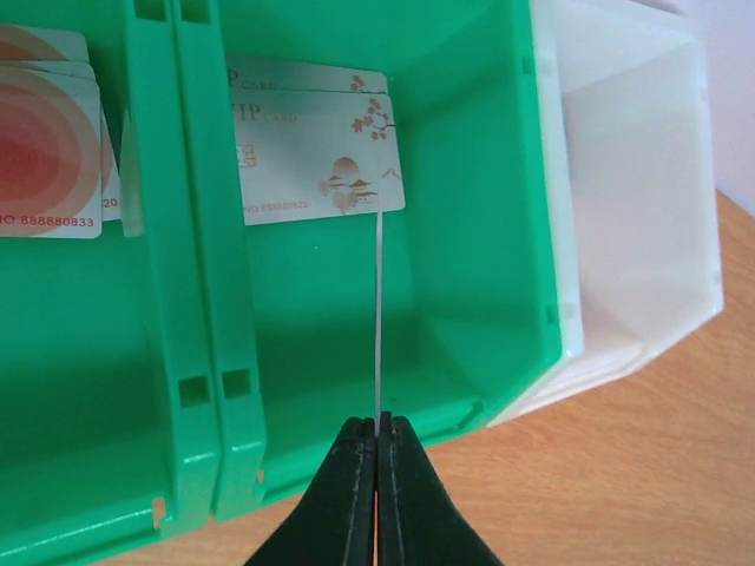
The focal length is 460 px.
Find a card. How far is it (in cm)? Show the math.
Position in the image: (51, 153)
Edge pixels: (51, 73), (51, 237)
Size in the image = 237 − 73 = 164 px
Physical size ≈ 5.4 cm
Depth = focal length × physical size ÷ size in the image = 460 × 5.4 ÷ 164 = 15.1 cm
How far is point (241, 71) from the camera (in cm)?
18.4
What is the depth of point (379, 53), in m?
0.200
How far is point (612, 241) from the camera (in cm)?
26.4
